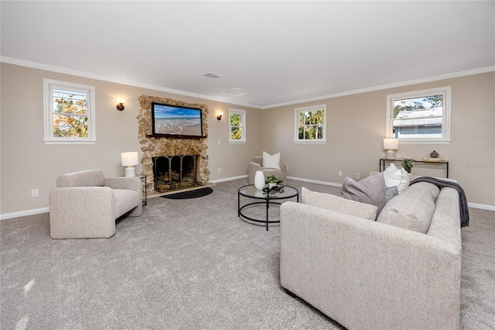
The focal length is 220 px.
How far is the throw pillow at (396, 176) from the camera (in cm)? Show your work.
Edge pixels: (383, 172), (409, 184)
Real size ≈ 29.7 cm
Size in the image = √((409 − 383)² + (184 − 172)²) = 29 px
Distance from the camera = focal length × real size ÷ size in the image = 220 × 29.7 ÷ 29 = 225.3 cm
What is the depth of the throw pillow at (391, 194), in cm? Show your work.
Edge pixels: (387, 187), (387, 202)
Real size ≈ 13.7 cm
Size in the image = 202 − 187 = 15 px
Distance from the camera = focal length × real size ÷ size in the image = 220 × 13.7 ÷ 15 = 200.9 cm
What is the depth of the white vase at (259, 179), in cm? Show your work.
Edge pixels: (259, 170), (259, 190)
Real size ≈ 32.1 cm
Size in the image = 190 − 170 = 20 px
Distance from the camera = focal length × real size ÷ size in the image = 220 × 32.1 ÷ 20 = 353.1 cm
